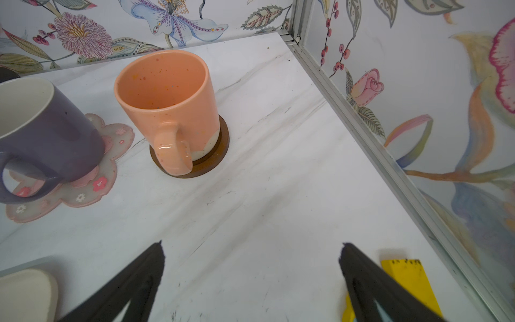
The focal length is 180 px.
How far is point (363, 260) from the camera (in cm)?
7.8
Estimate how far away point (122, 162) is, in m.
0.245
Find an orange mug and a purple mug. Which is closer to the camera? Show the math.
Orange mug: pixel (163, 86), depth ≈ 22.1 cm
Purple mug: pixel (51, 140), depth ≈ 18.3 cm
Comparison: 18.3 < 22.1
Closer to the camera: purple mug
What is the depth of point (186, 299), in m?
0.168
